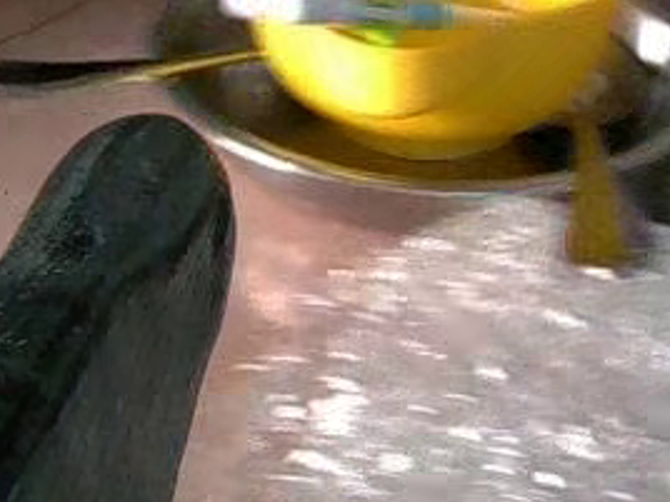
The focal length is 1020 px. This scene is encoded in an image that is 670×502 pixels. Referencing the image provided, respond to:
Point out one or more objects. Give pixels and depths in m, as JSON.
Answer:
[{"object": "yellow bowl", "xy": [431, 76], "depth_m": 0.240}]

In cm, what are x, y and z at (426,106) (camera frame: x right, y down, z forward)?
(2.2, -3.5, 24.5)

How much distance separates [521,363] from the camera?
7.50 inches

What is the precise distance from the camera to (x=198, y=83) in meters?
0.279

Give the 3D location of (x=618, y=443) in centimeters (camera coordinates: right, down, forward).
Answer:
(5.0, 3.4, 17.6)

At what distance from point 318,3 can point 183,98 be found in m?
0.058

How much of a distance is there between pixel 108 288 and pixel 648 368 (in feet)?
0.460

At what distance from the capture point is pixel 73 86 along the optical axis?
24.9cm

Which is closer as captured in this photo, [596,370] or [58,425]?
[58,425]

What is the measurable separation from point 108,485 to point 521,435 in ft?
0.375

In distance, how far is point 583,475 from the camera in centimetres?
17.1

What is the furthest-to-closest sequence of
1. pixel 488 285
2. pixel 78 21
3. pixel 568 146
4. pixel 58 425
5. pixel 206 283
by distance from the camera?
pixel 78 21, pixel 568 146, pixel 488 285, pixel 206 283, pixel 58 425

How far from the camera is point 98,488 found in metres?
0.074

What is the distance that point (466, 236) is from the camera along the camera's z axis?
0.224 metres

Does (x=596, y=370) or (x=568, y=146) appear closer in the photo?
(x=596, y=370)

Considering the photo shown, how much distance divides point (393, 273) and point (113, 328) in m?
0.139

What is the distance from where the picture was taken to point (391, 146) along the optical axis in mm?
263

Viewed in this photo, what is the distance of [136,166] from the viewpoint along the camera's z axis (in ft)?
0.297
